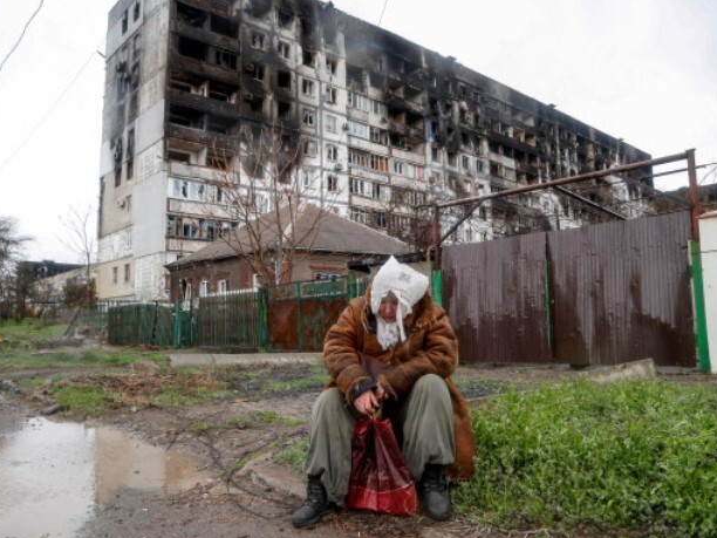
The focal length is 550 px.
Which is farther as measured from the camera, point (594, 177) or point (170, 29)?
point (170, 29)

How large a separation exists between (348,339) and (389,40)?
56045 mm

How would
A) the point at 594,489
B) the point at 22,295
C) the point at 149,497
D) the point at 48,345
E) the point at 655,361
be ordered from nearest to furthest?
the point at 594,489
the point at 149,497
the point at 655,361
the point at 48,345
the point at 22,295

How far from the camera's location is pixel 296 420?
546 centimetres

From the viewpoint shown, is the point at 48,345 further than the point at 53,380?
Yes

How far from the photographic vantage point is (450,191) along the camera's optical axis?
57.6 meters

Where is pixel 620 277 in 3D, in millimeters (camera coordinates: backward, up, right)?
(-8097, -117, 3782)

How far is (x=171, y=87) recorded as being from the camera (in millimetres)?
39759

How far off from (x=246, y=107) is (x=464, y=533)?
4339 centimetres

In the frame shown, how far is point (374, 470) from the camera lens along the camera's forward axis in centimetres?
287

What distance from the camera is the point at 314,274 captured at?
28204 mm

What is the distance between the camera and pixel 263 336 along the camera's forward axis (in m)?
14.6

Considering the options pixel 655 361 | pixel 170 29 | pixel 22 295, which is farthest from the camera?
pixel 22 295

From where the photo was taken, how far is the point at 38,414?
20.8 feet

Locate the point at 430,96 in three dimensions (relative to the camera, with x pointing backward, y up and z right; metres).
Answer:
(-56.82, 17.68, 7.38)

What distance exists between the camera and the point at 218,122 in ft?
139

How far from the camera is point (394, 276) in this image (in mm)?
3069

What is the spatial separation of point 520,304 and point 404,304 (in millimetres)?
6584

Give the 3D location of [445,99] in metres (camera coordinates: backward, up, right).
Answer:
(-58.11, 17.83, 9.14)

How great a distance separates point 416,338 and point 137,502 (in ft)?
6.37

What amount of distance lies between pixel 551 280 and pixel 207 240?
111 ft

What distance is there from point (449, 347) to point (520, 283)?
6516 mm

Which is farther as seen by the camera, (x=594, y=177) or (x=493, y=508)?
(x=594, y=177)
